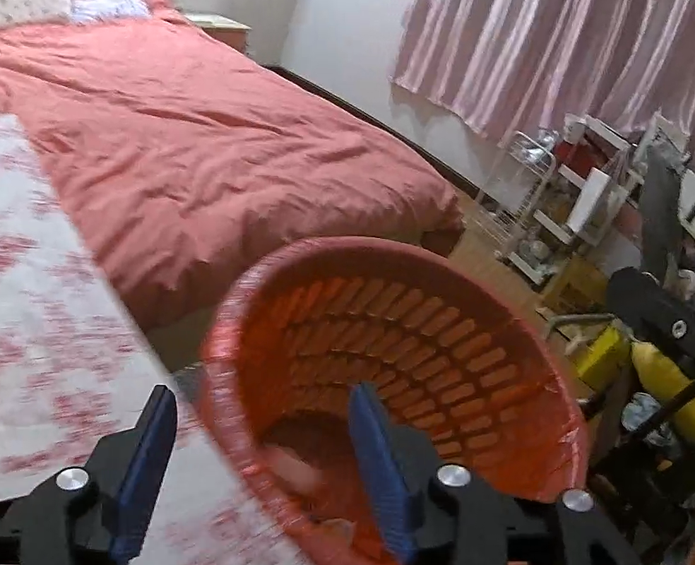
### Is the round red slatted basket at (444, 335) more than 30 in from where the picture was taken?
no

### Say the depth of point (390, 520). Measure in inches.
~3.1 in

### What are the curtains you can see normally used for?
They are used to cover a window, blocking light and giving privacy.

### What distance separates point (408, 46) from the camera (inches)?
~90.6 in

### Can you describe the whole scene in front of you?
I'm in a bedroom, with my gripper's fingers over a red slatted plastic basket beside a surface covered in a white and red patterned cloth. Behind the basket is a bed with a coral-coloured cover, and pink striped curtains hang on the far wall. On the right there is a cluttered area with a white rack and assorted items.

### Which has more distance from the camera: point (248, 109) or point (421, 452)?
point (248, 109)

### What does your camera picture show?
It shows a bedroom with a red plastic basket near my gripper, a bed with a coral-coloured cover, and pink curtains in the background.

